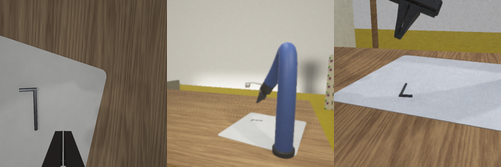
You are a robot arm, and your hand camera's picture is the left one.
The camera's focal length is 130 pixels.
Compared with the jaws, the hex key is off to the left.
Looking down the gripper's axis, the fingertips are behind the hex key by 8cm.
